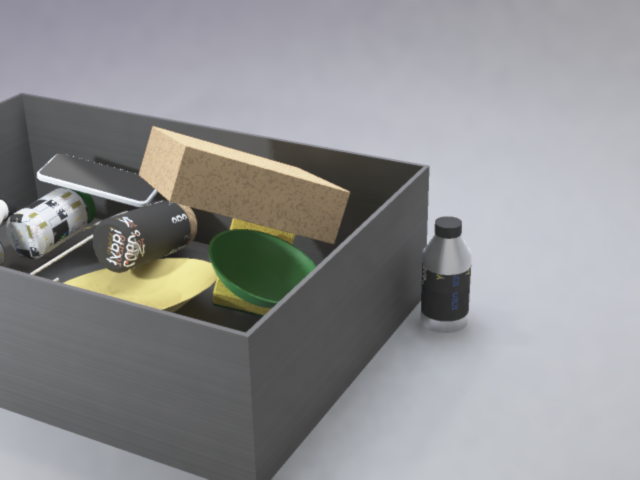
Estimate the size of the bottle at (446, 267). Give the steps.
Real size ≈ 13.3 cm
Edges: (444, 332), (448, 216)
Apparent size = √((448 − 444)² + (332 − 216)²) = 116 px
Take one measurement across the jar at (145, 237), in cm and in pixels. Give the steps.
Real size ≈ 6.5 cm
Edges: (136, 209), (153, 260)
Apparent size = √((153 − 136)² + (260 − 209)²) = 54 px
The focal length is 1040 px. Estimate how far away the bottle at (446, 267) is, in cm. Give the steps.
Distance from the camera = focal length × real size ÷ apparent size = 1040 × 13.3 ÷ 116 = 119.2 cm
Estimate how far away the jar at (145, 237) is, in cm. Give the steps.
Distance from the camera = focal length × real size ÷ apparent size = 1040 × 6.5 ÷ 54 = 125.2 cm
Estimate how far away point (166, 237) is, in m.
1.27
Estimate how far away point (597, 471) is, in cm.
96.5
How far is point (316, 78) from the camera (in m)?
2.00
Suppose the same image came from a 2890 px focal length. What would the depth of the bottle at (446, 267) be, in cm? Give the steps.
Distance from the camera = focal length × real size ÷ apparent size = 2890 × 13.3 ÷ 116 = 331.4 cm
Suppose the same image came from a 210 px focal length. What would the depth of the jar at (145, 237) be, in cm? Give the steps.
Distance from the camera = focal length × real size ÷ apparent size = 210 × 6.5 ÷ 54 = 25.3 cm
